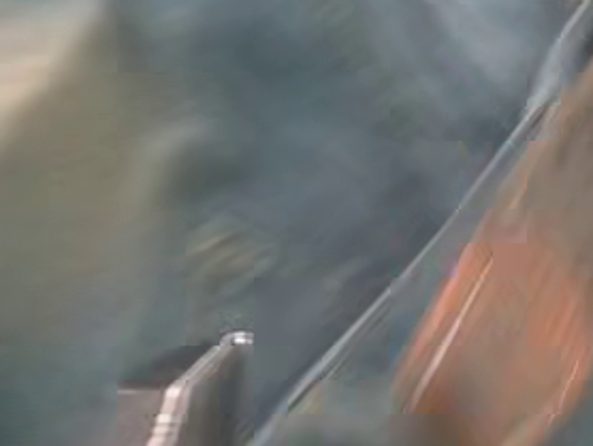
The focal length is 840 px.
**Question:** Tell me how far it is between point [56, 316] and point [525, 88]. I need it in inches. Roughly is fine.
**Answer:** About 8 in.

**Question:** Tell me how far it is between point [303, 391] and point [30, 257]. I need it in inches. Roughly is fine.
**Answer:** About 2 in.

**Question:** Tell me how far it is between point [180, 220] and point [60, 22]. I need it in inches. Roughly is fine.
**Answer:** About 2 in.

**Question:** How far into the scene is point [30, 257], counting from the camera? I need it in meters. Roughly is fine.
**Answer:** 0.14 m or so.

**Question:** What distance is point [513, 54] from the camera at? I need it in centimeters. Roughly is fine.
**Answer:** The depth is 30 cm.

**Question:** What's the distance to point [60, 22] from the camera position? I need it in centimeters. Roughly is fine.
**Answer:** Depth: 18 cm.

